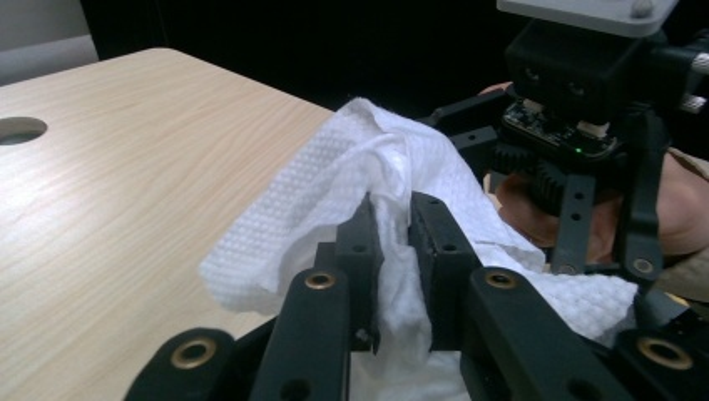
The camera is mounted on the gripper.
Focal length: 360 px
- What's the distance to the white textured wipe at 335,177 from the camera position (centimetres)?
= 10.9
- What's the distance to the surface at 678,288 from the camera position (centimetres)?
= 19.6
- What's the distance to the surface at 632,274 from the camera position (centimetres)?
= 11.7
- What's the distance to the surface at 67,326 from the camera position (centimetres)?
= 21.2
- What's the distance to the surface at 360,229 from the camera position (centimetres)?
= 8.6
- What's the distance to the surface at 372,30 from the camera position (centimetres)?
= 80.4
